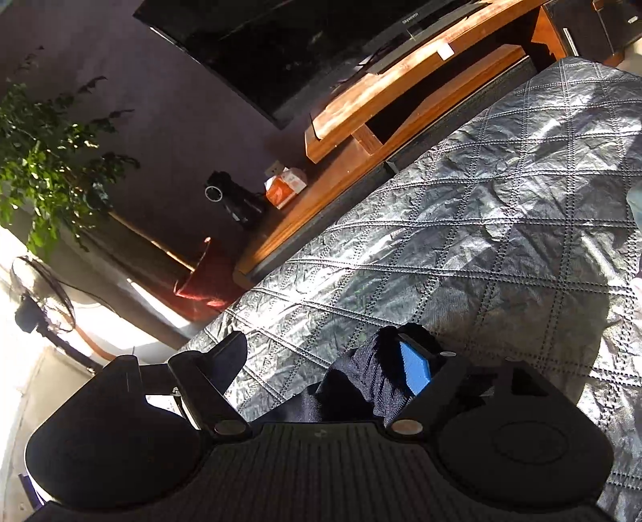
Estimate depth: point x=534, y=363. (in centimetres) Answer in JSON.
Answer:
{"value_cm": 11.9}
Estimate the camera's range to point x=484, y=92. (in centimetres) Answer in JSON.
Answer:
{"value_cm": 58.1}
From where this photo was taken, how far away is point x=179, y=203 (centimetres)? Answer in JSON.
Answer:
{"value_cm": 121.9}
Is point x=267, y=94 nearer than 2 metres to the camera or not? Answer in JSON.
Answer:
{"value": true}
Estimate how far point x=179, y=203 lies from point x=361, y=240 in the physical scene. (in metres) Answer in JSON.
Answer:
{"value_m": 1.158}
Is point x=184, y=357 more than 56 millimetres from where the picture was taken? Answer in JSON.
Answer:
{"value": true}
